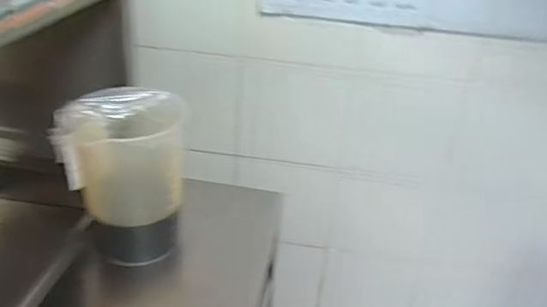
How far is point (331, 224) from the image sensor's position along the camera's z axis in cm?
166.1

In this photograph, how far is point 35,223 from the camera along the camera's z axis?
3.903ft

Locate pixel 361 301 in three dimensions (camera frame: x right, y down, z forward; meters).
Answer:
(0.295, 0.496, 1.775)

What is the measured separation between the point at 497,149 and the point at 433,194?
9.49 inches

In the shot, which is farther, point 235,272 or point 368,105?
point 368,105

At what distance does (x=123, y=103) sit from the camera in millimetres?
918

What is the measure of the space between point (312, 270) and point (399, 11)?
34.20 inches

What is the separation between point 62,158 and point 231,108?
2.090ft

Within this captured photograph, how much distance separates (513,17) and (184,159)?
90.6 centimetres

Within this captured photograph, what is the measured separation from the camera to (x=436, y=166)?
60.38 inches

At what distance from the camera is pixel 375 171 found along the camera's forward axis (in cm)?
158.8

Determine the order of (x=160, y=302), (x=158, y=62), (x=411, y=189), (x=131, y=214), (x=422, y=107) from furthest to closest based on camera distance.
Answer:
1. (x=411, y=189)
2. (x=422, y=107)
3. (x=158, y=62)
4. (x=160, y=302)
5. (x=131, y=214)

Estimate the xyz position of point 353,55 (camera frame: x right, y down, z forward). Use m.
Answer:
(0.209, -0.256, 1.379)

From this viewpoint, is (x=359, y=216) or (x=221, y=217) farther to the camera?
(x=359, y=216)

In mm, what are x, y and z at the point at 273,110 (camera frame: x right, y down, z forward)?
(1, -122, 1487)

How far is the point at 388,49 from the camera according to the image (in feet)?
4.46

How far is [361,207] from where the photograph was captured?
65.00 inches

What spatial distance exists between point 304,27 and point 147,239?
66.7cm

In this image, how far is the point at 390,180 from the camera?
1.60 meters

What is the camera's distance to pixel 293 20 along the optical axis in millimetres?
1315

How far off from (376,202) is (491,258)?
392 millimetres

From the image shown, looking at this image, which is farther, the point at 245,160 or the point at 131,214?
the point at 245,160

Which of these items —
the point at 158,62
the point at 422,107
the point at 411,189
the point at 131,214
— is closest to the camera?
the point at 131,214
